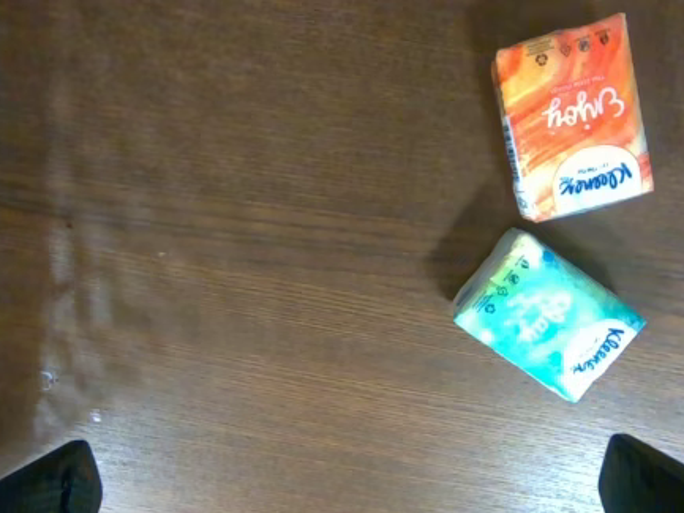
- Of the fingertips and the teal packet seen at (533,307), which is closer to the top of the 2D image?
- The teal packet seen at (533,307)
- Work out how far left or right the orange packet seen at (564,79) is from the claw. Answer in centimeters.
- Right 8.7 cm
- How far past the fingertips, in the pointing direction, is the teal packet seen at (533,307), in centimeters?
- 13.6 cm
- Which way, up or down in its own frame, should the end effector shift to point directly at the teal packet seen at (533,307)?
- Down
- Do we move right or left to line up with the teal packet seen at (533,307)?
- Right
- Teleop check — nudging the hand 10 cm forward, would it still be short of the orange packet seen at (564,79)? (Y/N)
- Y
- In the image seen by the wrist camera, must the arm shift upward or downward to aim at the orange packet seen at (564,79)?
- Up
